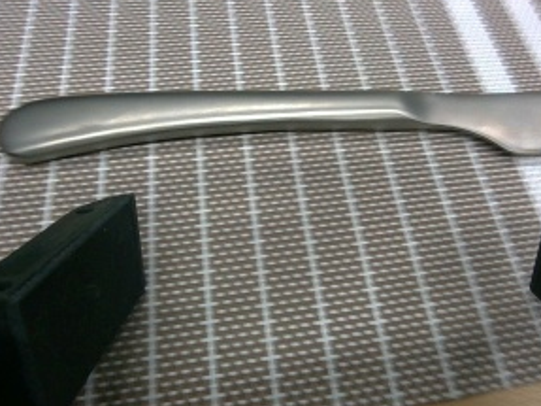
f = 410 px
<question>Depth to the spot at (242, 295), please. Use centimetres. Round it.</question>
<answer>10 cm</answer>
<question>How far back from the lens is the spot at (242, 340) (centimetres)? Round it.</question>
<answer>9 cm</answer>
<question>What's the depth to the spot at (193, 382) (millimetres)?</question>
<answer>89 mm</answer>
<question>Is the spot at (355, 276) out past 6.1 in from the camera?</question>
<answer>no</answer>
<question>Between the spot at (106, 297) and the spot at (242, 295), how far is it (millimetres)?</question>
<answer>32 mm</answer>
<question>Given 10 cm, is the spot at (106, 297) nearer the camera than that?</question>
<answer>yes</answer>
